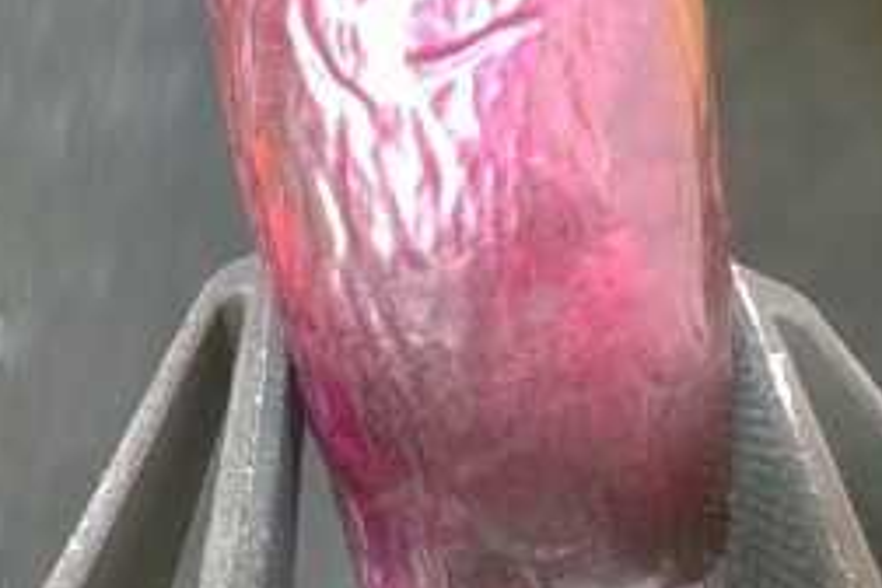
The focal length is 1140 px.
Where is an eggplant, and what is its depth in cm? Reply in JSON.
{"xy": [477, 232], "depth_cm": 8.9}
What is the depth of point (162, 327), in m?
0.206
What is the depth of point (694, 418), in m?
0.102
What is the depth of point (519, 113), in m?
0.086
